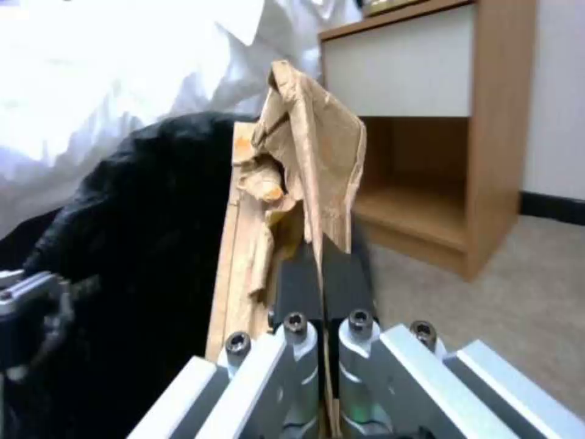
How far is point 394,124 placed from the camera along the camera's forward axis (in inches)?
39.33

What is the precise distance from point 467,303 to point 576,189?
0.39 m

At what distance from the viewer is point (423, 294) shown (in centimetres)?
64.9

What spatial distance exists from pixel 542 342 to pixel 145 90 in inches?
30.13

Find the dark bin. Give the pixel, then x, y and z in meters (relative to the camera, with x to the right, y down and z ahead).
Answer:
(134, 244), at (-0.134, 0.018, 0.257)

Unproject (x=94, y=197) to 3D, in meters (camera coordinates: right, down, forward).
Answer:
(-0.155, -0.011, 0.234)

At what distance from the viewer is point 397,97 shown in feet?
2.15

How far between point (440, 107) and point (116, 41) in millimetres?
608

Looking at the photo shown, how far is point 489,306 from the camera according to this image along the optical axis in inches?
23.14

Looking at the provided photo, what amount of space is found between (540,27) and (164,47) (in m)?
0.82

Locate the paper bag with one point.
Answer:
(305, 177)

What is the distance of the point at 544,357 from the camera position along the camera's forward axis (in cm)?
48.3

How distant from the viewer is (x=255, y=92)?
67.8 cm

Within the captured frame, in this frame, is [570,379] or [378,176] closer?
[570,379]

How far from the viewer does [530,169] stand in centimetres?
76.7

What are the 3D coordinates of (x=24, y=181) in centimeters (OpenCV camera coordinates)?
(-40.3, -3.9, 45.0)

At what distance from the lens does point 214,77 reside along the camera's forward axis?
2.020 ft

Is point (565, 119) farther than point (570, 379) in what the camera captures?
Yes

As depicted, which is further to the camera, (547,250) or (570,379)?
(547,250)

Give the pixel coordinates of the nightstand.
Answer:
[426,121]
